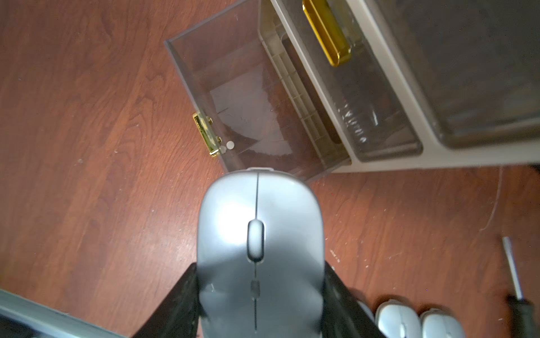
1. How much further from the camera does the pulled-out drawer located at (210, 87) appear to be than the silver mouse located at (233, 210)?
0.177 m more distance.
2. Less than 0.03 m between the lens and pixel (242, 195)?
No
3. Distance, the silver mouse located at (233, 210) to pixel (415, 320)?
It's about 0.321 m.
